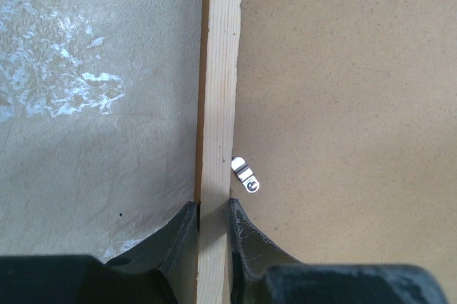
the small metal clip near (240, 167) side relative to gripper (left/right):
right
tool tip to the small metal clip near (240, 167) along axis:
2.1 centimetres
